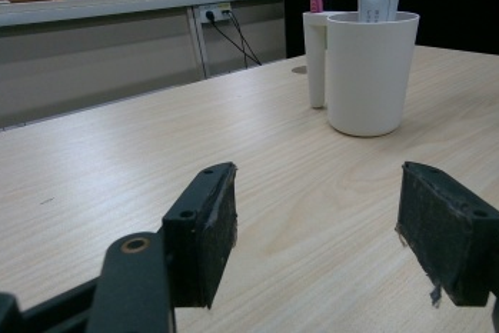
- Does a 50 millimeters opening suffice to grasp the cup @ 369,47 across its width? Yes or no?
- no
- Camera distance of the cup @ 369,47?
- approximately 236 millimeters
- How far is the toothpaste tube @ 372,10 from me, looking through this camera?
- approximately 261 millimeters
